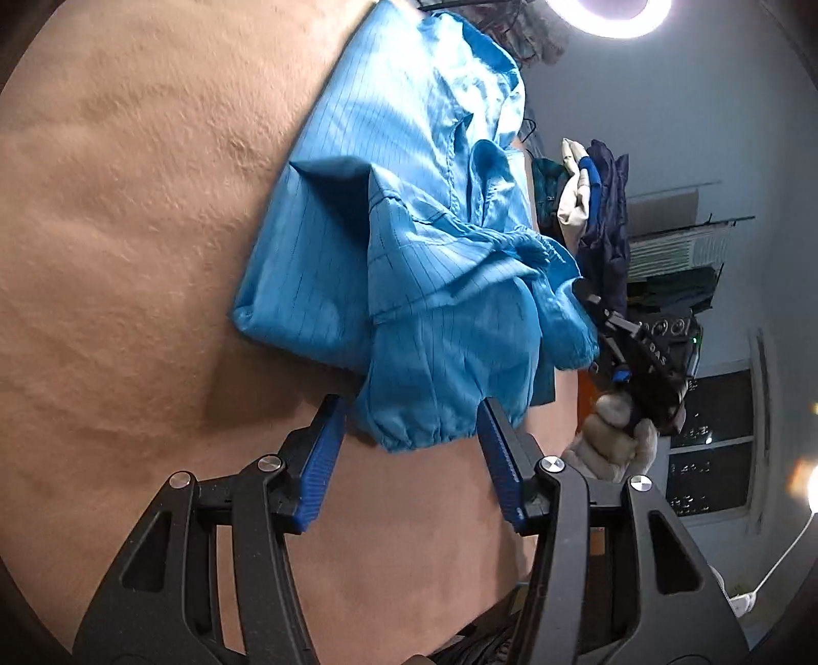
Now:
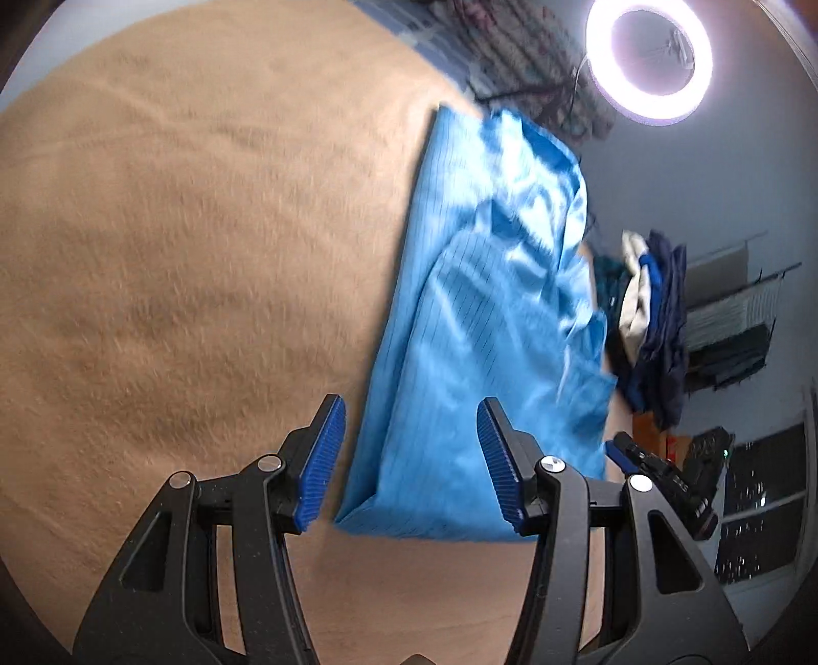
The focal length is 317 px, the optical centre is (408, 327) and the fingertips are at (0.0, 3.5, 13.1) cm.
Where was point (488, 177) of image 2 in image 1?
[423, 58]
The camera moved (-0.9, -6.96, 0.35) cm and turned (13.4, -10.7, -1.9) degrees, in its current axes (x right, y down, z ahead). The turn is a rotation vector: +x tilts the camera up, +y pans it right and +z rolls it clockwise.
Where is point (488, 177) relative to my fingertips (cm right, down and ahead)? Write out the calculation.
In image 1: (423, 58)
Lens distortion: too large to triangulate
Estimated depth ≈ 27.9 cm
Right of the camera ≈ 7.8 cm
Down from the camera ≈ -14.7 cm
Offset = (right, down, depth) - fingertips = (7.8, -14.7, 27.9) - (0.0, 3.5, 13.1) = (7.8, -18.2, 14.8) cm
Between the fingers? no
